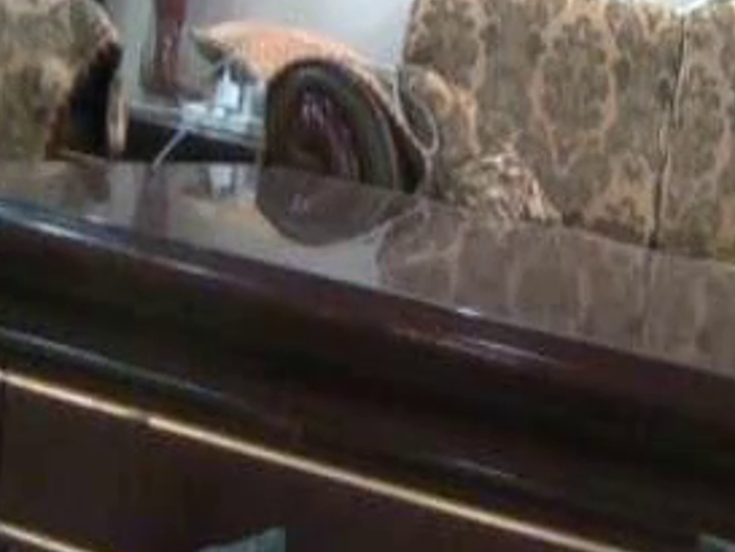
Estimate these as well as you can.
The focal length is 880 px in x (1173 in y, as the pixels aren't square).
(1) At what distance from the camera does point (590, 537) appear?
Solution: About 59.7 cm from the camera.
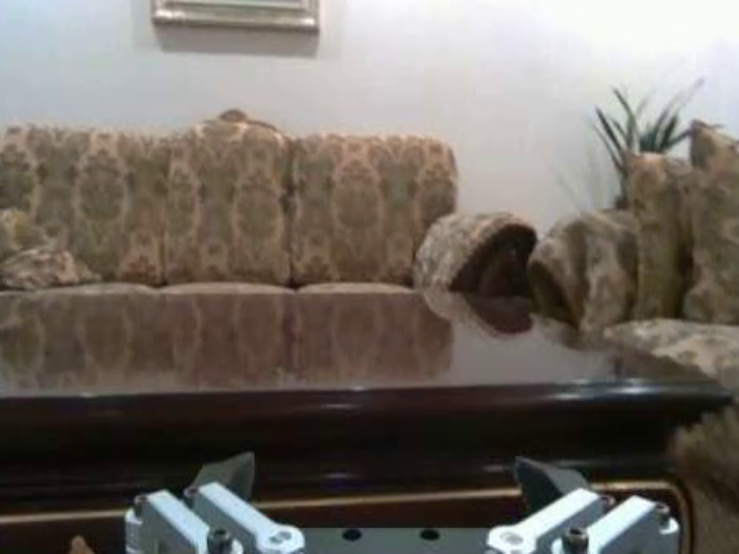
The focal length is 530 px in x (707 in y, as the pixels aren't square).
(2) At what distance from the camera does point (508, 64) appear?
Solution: About 282.8 cm from the camera.
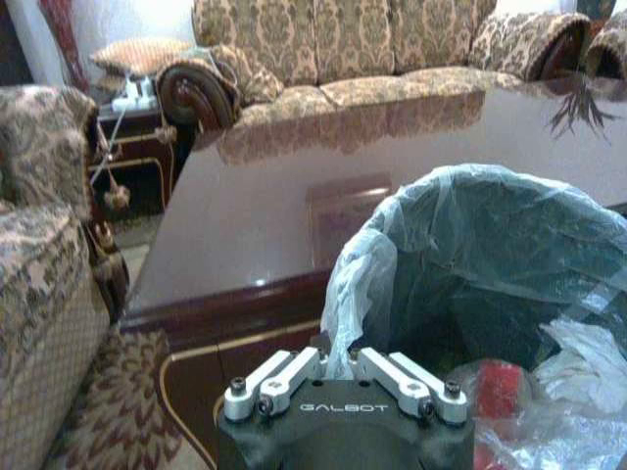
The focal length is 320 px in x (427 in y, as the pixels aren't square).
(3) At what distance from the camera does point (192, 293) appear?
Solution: About 50.9 cm from the camera.
